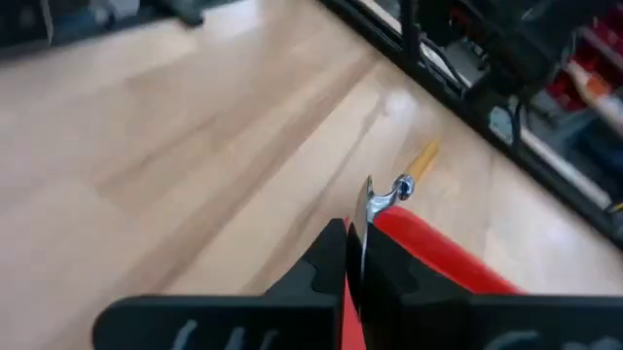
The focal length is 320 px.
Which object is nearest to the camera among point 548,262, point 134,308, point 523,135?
point 134,308

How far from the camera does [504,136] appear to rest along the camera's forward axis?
513 mm

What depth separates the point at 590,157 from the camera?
8.495 ft

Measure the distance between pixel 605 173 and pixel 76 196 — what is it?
3.575m

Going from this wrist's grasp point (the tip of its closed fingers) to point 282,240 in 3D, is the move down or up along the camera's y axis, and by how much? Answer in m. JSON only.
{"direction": "down", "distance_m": 0.029}

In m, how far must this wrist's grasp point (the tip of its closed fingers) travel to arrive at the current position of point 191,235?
0.132

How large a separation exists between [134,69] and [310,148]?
0.164m

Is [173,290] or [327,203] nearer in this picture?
[173,290]

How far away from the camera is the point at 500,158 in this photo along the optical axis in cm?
50.7

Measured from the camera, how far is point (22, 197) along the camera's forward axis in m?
0.171

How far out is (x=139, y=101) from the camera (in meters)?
0.243

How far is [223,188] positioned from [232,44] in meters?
0.187

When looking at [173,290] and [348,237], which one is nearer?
[348,237]

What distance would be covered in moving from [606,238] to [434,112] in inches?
14.59

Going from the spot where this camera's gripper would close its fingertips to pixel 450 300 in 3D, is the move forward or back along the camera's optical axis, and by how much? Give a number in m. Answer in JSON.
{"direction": "back", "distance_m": 0.069}

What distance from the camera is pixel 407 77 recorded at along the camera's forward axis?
51.3 cm

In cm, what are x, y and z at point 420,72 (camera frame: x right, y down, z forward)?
(17.3, -16.9, 50.6)

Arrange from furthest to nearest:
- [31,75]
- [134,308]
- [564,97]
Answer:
1. [564,97]
2. [31,75]
3. [134,308]

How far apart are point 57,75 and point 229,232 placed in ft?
0.546

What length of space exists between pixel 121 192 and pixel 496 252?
0.376 m

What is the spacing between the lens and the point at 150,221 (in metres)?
0.197

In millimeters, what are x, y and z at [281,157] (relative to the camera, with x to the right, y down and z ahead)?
(-28, -18, 282)

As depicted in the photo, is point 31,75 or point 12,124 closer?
point 12,124

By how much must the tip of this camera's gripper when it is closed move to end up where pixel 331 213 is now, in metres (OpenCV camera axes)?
(0.005, 0.013, 0.163)

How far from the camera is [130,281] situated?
0.570ft

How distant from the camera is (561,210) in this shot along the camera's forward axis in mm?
504

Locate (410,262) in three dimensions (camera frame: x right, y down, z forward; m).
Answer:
(0.022, 0.019, 0.071)
